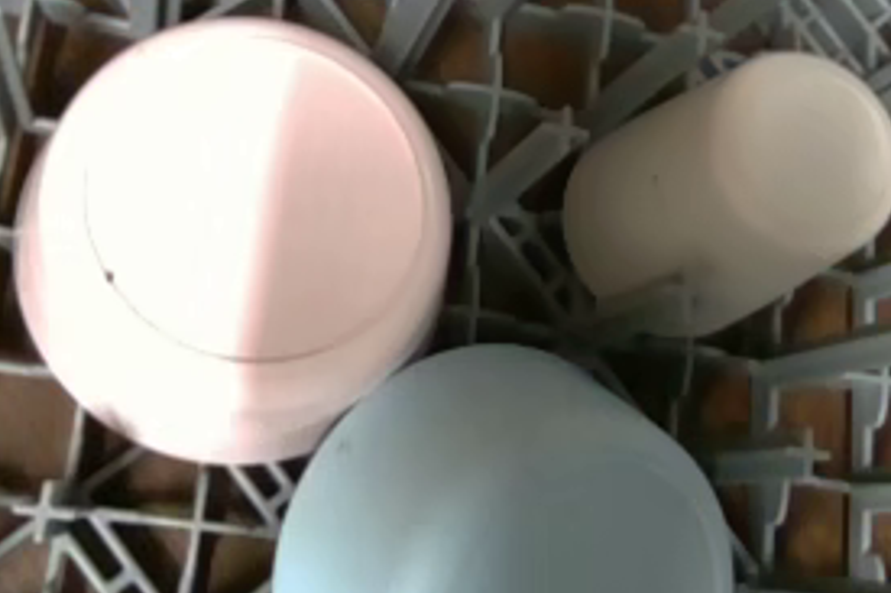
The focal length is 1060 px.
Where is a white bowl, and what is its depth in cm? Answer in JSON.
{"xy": [231, 231], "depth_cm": 24.8}
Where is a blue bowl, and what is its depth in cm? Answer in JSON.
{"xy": [507, 571], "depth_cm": 23.5}
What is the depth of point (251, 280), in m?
0.247
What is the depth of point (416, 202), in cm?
26.1
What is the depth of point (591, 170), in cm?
33.3
